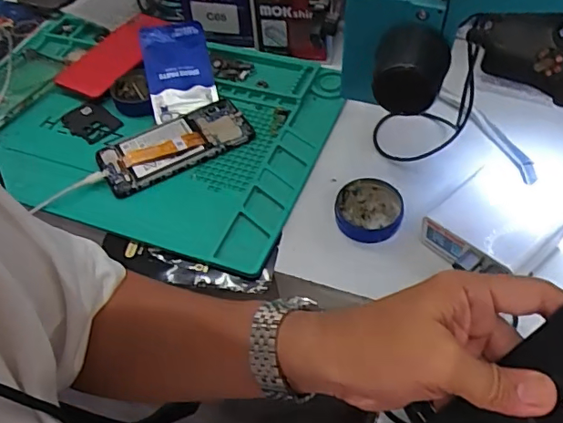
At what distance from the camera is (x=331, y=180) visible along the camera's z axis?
53.1cm

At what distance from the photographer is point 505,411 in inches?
10.64

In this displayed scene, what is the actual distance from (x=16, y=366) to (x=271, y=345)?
142 mm

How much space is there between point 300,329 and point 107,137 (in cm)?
38.2

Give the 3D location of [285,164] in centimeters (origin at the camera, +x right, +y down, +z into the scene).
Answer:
(0.4, -4.8, 54.2)

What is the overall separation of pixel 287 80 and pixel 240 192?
17.5 centimetres

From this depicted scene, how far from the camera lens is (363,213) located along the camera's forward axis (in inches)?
19.35

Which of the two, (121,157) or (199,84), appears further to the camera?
(199,84)

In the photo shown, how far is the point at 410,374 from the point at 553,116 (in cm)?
43.9

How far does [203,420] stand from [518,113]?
924 millimetres

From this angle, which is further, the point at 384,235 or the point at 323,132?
the point at 323,132

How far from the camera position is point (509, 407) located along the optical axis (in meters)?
0.268

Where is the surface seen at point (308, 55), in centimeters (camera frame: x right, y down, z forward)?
(3.2, -18.9, 63.6)

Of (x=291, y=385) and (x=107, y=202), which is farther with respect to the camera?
(x=107, y=202)

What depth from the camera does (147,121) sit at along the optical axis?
604 mm

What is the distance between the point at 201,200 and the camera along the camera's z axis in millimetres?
527

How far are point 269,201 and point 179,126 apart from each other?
0.486 ft

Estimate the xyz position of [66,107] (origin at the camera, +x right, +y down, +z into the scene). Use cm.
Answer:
(-26.2, -12.7, 64.0)

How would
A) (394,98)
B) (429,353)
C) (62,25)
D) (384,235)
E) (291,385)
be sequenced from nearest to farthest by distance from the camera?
(429,353), (291,385), (394,98), (384,235), (62,25)

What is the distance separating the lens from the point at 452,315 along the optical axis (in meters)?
0.281

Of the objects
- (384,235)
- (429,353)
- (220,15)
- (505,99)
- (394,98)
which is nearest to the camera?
(429,353)

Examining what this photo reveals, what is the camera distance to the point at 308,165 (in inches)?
21.26

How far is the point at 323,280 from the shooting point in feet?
1.503
